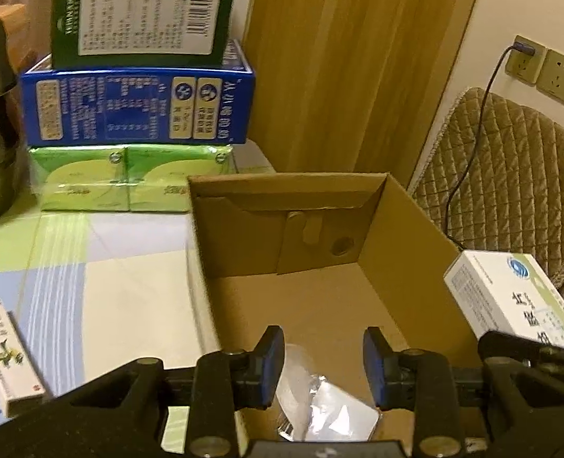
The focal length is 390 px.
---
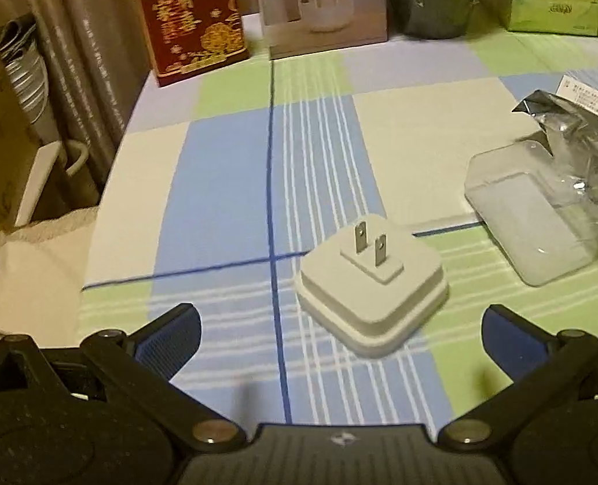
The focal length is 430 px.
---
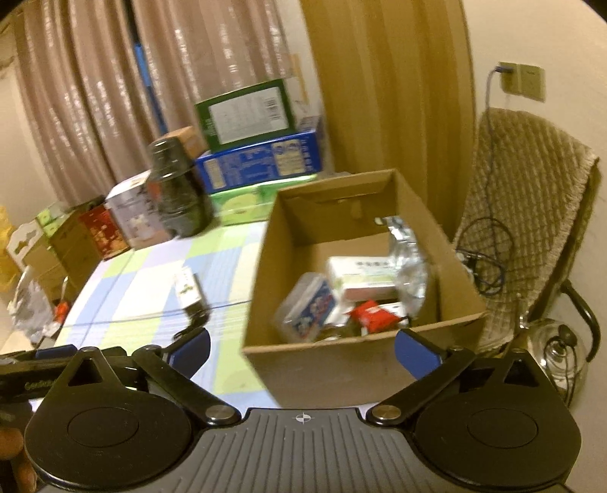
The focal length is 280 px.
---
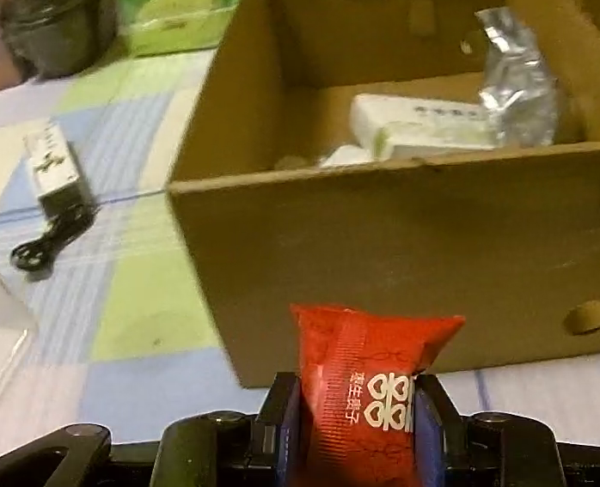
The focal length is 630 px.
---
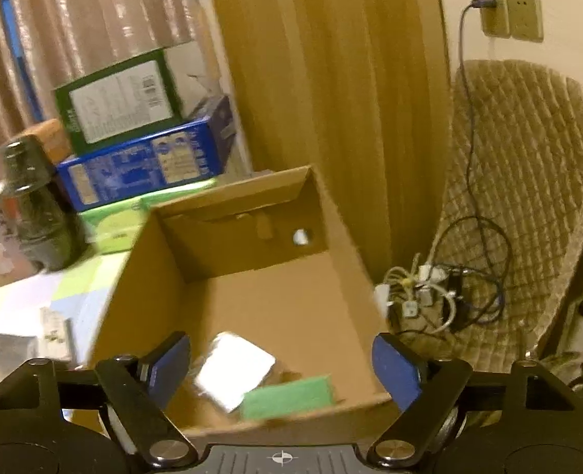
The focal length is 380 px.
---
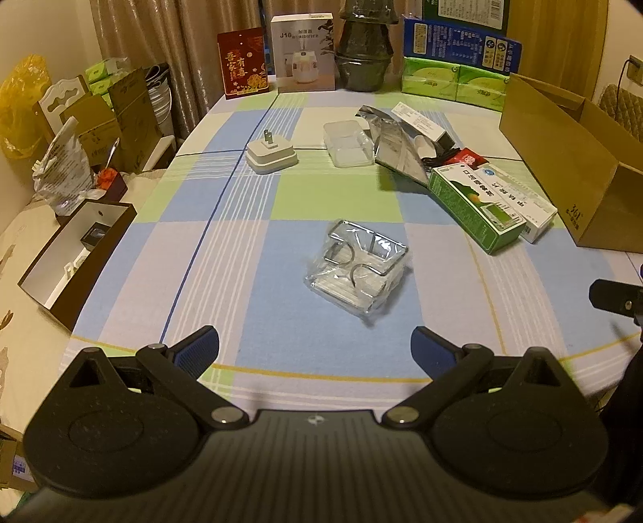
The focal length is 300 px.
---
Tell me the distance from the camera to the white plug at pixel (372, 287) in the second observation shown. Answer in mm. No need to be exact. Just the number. 192
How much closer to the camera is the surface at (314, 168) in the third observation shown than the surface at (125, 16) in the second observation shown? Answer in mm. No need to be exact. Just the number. 603
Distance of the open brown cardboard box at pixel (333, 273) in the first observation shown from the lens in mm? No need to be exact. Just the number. 444
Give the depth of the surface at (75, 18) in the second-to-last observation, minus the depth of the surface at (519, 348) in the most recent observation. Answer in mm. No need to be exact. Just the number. 965
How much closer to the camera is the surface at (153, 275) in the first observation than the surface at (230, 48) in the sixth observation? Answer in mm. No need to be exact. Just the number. 101
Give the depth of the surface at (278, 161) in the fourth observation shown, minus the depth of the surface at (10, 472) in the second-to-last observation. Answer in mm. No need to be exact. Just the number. 435
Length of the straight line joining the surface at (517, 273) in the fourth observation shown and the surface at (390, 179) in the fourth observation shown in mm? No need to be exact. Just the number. 74
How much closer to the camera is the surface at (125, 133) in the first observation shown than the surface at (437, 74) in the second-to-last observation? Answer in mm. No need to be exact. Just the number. 369
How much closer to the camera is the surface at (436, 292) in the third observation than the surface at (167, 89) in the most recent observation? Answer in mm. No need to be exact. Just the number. 925
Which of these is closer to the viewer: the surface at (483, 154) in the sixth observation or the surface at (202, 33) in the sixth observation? surface at (483, 154) in the sixth observation
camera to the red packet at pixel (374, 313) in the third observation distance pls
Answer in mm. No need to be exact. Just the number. 316
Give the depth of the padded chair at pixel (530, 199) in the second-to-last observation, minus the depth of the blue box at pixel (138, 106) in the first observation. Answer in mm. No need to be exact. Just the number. 162
